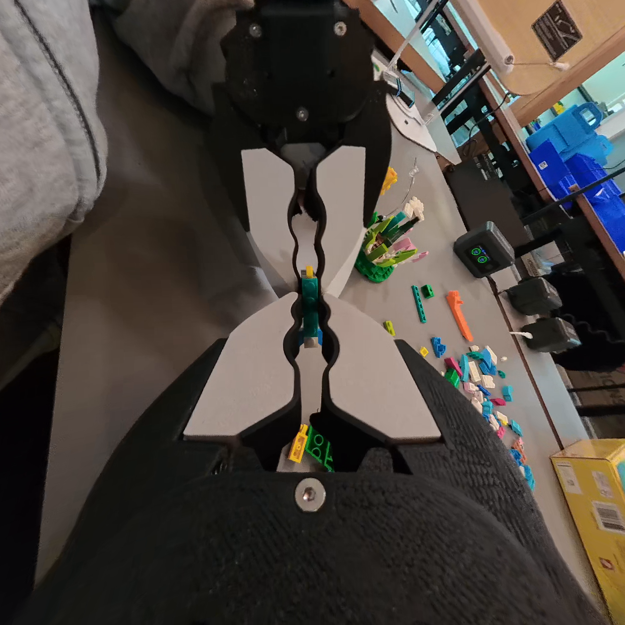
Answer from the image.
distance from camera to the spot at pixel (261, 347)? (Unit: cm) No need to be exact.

9 centimetres.

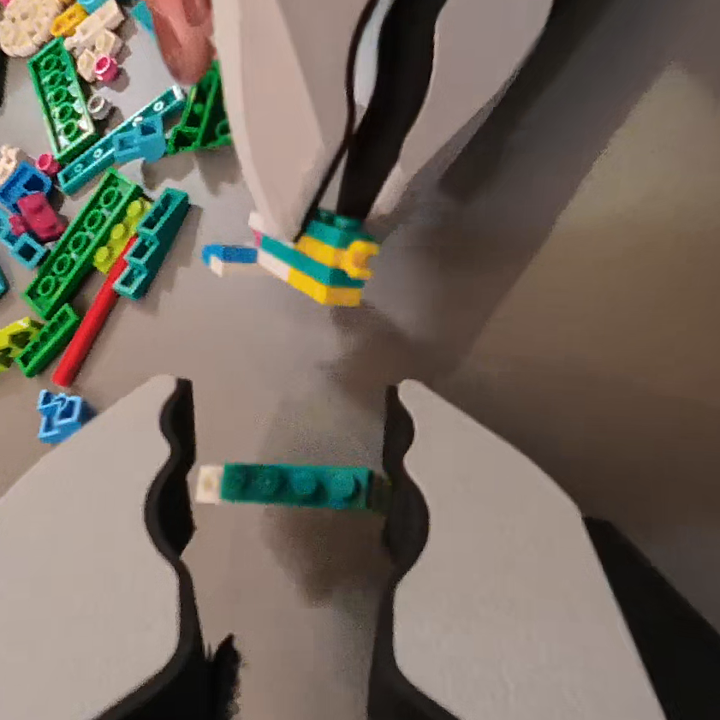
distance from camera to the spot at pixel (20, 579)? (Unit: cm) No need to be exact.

8 centimetres.

